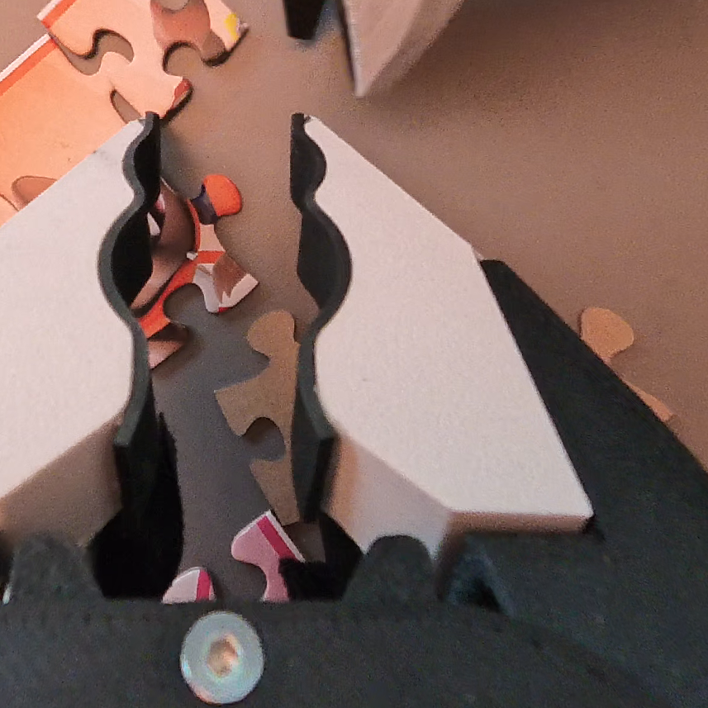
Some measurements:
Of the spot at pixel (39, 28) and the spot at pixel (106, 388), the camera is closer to the spot at pixel (106, 388).
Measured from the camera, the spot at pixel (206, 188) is 14.6 centimetres away.
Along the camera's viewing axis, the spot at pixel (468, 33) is 14.6 centimetres out.
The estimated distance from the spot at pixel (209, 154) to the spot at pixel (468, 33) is 6.5 centimetres.
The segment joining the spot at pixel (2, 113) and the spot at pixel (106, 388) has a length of 10.4 centimetres.
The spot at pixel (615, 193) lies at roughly 15.6 centimetres from the camera.
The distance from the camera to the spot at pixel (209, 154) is 14.5 centimetres.
